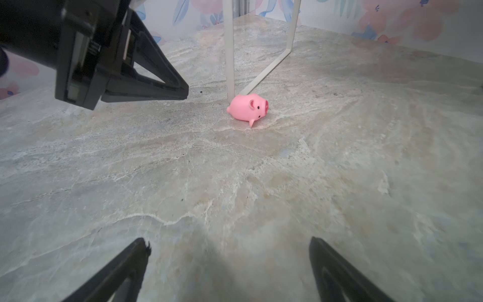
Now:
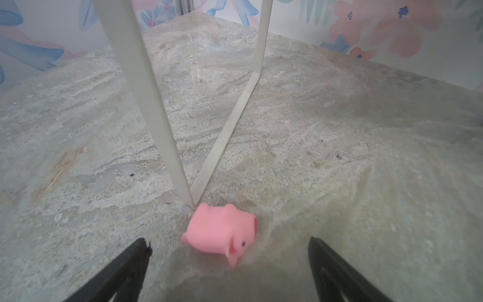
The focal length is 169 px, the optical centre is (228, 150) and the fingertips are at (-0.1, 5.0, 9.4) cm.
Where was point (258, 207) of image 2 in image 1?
[271, 110]
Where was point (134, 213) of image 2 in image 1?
[201, 105]
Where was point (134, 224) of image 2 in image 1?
[201, 109]
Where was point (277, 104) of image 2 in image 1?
[299, 67]
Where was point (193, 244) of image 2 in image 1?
[231, 112]
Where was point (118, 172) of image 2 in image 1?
[194, 90]
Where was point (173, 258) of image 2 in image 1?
[220, 122]
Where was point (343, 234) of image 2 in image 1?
[322, 125]
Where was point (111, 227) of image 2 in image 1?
[190, 109]
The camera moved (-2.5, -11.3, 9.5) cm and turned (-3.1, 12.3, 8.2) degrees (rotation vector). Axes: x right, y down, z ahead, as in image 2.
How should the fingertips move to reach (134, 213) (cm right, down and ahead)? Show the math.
Match in image 1: (201, 105)
Lens distortion: small, but non-square pixels can throw off triangulation
Depth by eye: about 13.8 cm
Right of the camera: about -7.6 cm
Down from the camera: about 4.8 cm
From the fingertips = (right, down, depth) - fingertips = (-7.6, 4.8, 13.8) - (-0.1, 5.0, 9.4) = (-7.5, -0.2, 4.4) cm
Would closing now pinch that exact spot? no
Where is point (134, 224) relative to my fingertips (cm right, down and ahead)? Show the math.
Match in image 1: (201, 109)
Lens distortion: small, but non-square pixels can throw off triangulation
Depth by eye: about 13.3 cm
Right of the camera: about -7.4 cm
Down from the camera: about 5.5 cm
From the fingertips = (right, down, depth) - fingertips = (-7.4, 5.5, 13.3) - (-0.1, 5.0, 9.4) = (-7.3, 0.5, 3.9) cm
Would closing now pinch that exact spot? no
